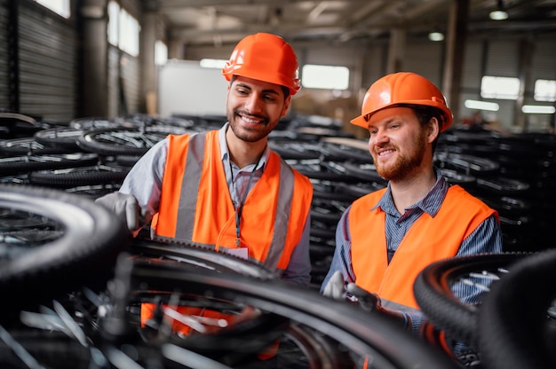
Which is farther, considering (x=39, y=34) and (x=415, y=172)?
(x=39, y=34)

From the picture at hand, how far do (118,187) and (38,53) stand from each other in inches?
243

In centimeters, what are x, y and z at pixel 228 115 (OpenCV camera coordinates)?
(-22, -31, 215)

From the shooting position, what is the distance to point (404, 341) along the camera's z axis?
70 cm

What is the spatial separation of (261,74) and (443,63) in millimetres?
19738

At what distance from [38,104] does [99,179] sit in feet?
21.3

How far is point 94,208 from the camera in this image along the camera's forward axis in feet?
3.18

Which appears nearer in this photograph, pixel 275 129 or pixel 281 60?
pixel 281 60

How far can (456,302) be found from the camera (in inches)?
33.5

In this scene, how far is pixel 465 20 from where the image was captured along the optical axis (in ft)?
35.6

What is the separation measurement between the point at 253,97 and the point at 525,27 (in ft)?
59.8

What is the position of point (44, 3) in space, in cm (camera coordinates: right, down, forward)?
(-381, -295, 779)

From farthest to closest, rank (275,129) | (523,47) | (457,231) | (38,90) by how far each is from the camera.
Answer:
(523,47)
(38,90)
(275,129)
(457,231)

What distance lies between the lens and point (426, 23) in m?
16.6

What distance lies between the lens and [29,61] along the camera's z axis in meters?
7.52

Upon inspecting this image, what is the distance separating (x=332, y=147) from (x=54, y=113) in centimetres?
699

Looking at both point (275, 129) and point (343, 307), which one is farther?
point (275, 129)

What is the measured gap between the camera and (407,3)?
1398cm

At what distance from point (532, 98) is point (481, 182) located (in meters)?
19.1

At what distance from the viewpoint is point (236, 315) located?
4.22 ft

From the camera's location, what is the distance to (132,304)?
4.71 feet

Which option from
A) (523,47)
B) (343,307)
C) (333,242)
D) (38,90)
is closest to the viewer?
(343,307)

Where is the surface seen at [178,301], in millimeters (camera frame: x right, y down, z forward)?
(-265, 313, 1276)
